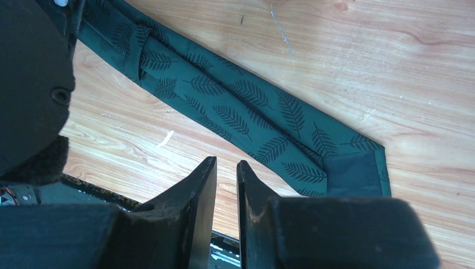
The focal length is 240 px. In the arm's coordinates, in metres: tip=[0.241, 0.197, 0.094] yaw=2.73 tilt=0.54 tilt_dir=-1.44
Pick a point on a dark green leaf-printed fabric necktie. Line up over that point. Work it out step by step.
Dark green leaf-printed fabric necktie: pixel (327, 159)
Spot straight below the gripper: (254, 120)
Error right in the picture ≈ 0.066 m
Error up in the picture ≈ -0.031 m
Picture right, in the arm's axes = (cos(yaw), sin(yaw)) = (cos(2.73), sin(2.73)) = (-0.916, 0.400)
Picture up, in the arm's axes = (-sin(yaw), cos(yaw)) = (-0.400, -0.916)
Move = error right * picture right + error up * picture up = 0.066 * (-0.916, 0.400) + (-0.031) * (-0.400, -0.916) = (-0.048, 0.055) m
Target = tip + move = (0.241, 0.197) + (-0.048, 0.055) = (0.193, 0.252) m
Distance to move = sqrt((-0.048)^2 + 0.055^2) = 0.073 m
Lined up already (within 0.02 m)? 0.073 >= 0.02, so no
